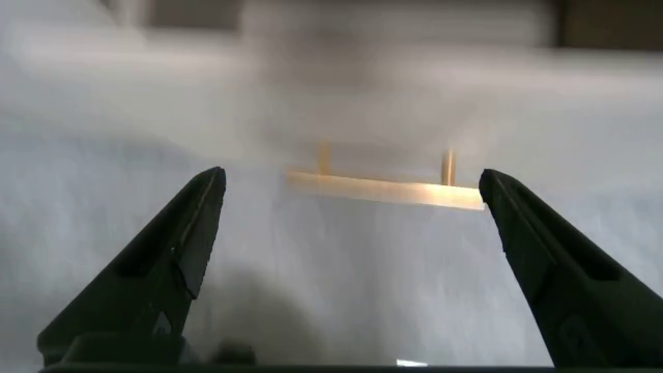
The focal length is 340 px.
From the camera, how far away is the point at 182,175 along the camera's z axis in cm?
74.8

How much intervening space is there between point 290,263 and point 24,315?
621 mm

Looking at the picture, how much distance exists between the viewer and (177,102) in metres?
0.366

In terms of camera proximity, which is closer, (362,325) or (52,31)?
(52,31)

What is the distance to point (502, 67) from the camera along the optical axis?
21.7cm

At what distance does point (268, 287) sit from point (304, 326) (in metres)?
0.109

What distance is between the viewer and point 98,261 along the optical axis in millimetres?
762

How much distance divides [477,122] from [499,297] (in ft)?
1.684

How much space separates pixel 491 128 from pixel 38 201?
999 millimetres

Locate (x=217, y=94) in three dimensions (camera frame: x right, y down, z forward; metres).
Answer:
(-0.109, -0.089, 0.333)

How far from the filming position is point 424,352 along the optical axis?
66.2 cm

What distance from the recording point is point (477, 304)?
0.672 meters

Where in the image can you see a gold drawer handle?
[383, 191]

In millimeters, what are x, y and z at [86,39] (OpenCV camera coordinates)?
(-186, -112, 258)

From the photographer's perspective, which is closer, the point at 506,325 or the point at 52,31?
the point at 52,31

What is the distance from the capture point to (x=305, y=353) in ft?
2.250

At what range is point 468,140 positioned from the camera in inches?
13.11
